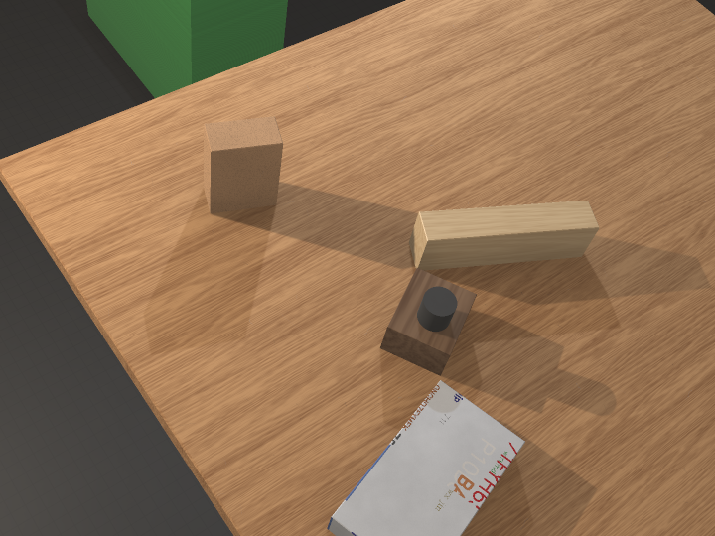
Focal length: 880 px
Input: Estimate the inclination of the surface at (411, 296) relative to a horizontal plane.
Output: 0°
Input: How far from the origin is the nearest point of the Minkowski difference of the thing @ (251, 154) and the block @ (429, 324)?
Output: 175 millimeters
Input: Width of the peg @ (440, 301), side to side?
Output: 33 millimeters
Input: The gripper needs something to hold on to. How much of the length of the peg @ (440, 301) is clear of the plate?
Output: 30 millimeters
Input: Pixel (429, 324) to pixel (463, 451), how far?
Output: 125 millimeters
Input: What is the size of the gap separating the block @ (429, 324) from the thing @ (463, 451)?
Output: 23 millimeters
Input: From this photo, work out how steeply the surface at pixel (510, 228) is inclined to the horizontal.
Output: 1°
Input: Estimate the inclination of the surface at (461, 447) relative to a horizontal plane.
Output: 0°
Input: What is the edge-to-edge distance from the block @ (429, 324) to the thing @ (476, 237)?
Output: 27 millimeters
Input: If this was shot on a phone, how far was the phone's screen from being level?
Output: 35°
